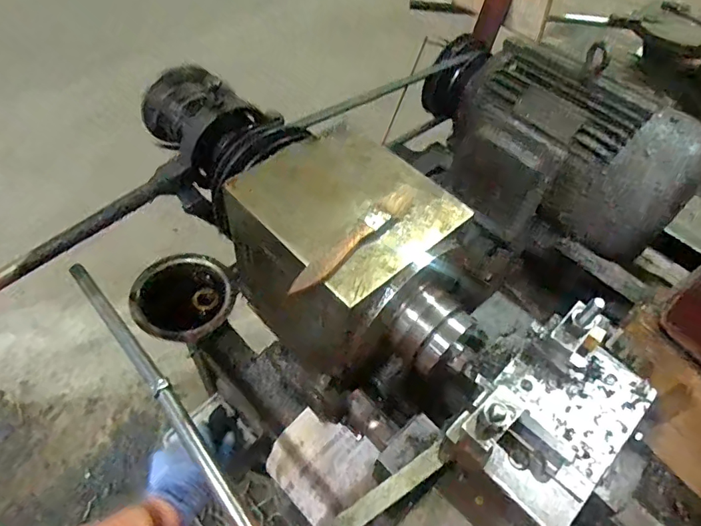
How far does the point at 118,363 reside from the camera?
1436 mm

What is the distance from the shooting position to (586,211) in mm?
585

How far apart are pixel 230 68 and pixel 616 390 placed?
0.86 meters

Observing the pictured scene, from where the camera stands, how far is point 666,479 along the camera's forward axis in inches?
23.52

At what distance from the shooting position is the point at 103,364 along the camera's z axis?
1424 millimetres

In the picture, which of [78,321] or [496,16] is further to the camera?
[78,321]

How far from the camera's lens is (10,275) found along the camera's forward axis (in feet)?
1.54

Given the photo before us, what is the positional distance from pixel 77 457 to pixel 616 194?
1.36m

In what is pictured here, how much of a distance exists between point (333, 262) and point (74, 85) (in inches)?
21.18

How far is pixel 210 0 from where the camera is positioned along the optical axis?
0.80 metres

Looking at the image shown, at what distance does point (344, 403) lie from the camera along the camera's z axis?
50.5 cm

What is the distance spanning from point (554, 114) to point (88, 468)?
4.484ft

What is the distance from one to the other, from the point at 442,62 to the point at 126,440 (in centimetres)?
124.1

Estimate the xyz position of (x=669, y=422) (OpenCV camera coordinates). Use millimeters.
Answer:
(377, 189, 564)

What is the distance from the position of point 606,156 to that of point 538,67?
0.483 ft

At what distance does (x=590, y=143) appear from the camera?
0.57 metres

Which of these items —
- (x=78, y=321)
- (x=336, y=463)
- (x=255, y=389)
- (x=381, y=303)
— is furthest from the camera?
(x=78, y=321)

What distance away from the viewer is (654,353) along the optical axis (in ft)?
1.80

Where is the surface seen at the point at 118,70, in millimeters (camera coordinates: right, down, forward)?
(-348, -289, 715)

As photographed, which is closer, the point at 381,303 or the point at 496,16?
the point at 381,303

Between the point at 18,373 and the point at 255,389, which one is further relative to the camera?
the point at 18,373

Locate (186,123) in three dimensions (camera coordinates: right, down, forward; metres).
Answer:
(-0.181, -0.154, 0.527)

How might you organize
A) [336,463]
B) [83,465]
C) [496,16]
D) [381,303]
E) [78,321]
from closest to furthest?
1. [381,303]
2. [336,463]
3. [496,16]
4. [83,465]
5. [78,321]
